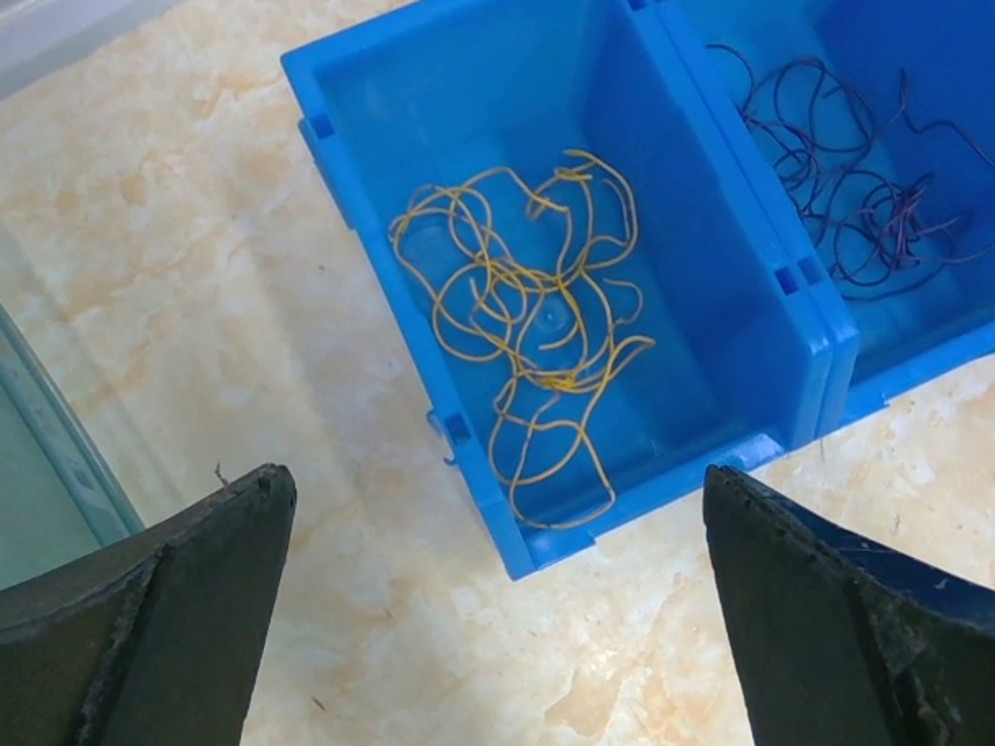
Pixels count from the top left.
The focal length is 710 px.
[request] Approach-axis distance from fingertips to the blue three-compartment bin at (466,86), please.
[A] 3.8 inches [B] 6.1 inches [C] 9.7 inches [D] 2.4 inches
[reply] C
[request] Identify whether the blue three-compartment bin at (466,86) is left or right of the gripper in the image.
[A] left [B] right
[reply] A
